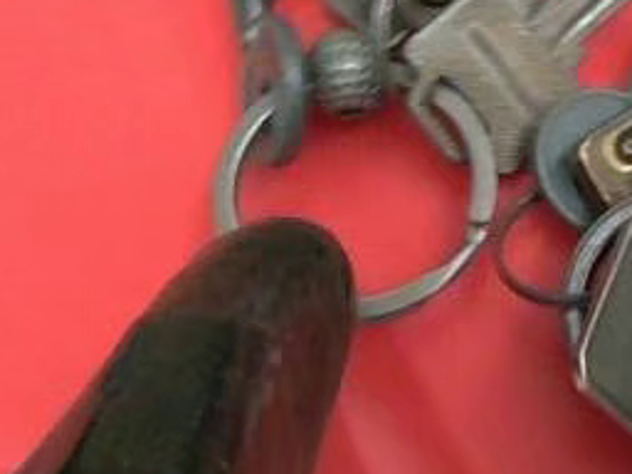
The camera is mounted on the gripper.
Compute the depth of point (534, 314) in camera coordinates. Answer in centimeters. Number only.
11.9
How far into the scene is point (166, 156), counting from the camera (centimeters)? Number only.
13.5
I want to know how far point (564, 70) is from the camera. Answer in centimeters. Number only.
12.6
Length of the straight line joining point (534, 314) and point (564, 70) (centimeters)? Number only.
3.2
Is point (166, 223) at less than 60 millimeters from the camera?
Nope.
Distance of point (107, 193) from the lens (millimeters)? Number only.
133
